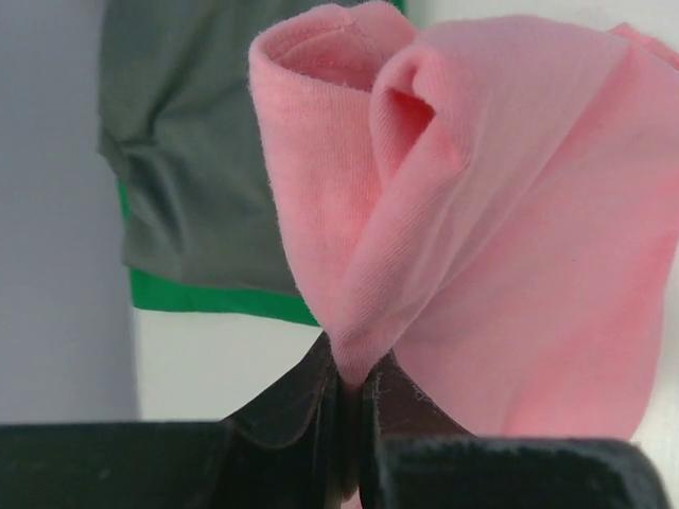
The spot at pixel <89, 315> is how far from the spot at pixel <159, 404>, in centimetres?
~11.1 centimetres
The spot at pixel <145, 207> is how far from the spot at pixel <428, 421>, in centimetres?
~29.9 centimetres
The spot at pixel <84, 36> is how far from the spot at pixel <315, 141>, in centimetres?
~43.1 centimetres
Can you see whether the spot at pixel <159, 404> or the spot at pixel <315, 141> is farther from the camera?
the spot at pixel <159, 404>
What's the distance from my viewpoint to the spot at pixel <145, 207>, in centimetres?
~32.8 centimetres
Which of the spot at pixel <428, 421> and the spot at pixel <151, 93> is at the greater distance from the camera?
the spot at pixel <151, 93>
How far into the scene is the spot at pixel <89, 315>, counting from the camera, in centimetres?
~46.1 centimetres
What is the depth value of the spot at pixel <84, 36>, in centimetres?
~42.9 centimetres
